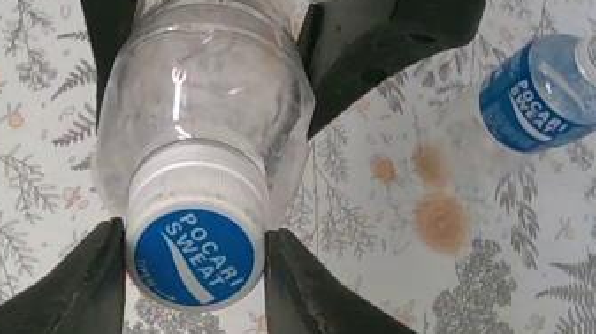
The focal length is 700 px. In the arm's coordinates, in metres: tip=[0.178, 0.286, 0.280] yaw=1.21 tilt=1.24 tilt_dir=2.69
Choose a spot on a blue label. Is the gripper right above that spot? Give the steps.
Blue label: at (542, 94)
Spot straight below the gripper: (195, 243)
Offset right in the picture ≈ 0.235 m
Offset up in the picture ≈ 0.133 m
Picture right, in the arm's axes = (cos(yaw), sin(yaw)) = (cos(1.21), sin(1.21)) = (0.353, 0.936)
Picture up, in the arm's axes = (-sin(yaw), cos(yaw)) = (-0.936, 0.353)
Move = offset right × picture right + offset up × picture up = 0.235 × (0.353, 0.936) + 0.133 × (-0.936, 0.353) = (-0.042, 0.267) m
New position = tip + move = (0.178, 0.286) + (-0.042, 0.267) = (0.136, 0.553) m
Distance to move = √((-0.042)² + 0.267²) = 0.270 m
Lined up (within 0.02 m)? 0.270 ≥ 0.02, so no
